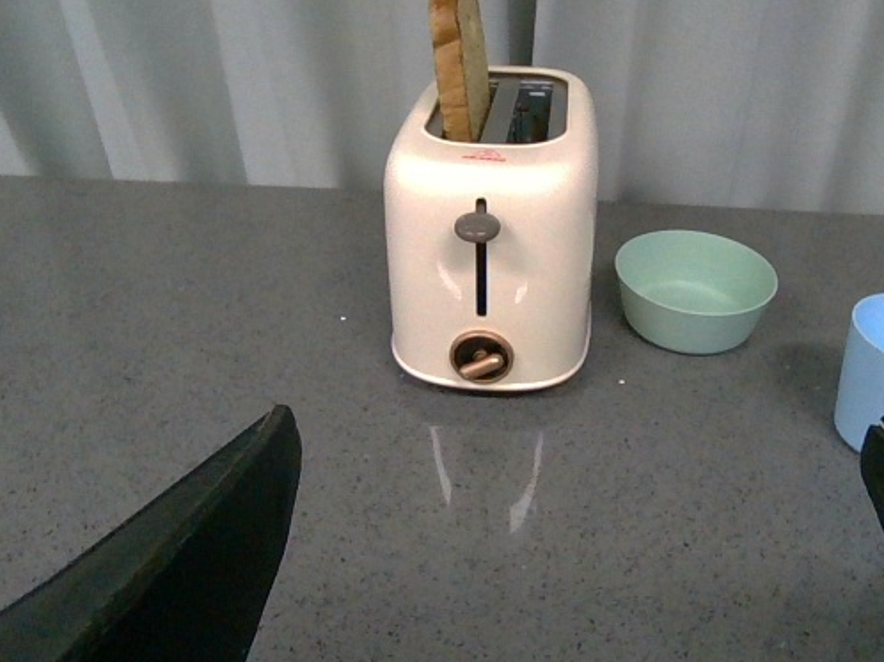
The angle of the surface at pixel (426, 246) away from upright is 0 degrees.
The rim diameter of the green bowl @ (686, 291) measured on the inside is 4.7 in.
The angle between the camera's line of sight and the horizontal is 35 degrees.
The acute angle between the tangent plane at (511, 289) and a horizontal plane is 89 degrees.
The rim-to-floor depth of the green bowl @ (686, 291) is 1.7 in.
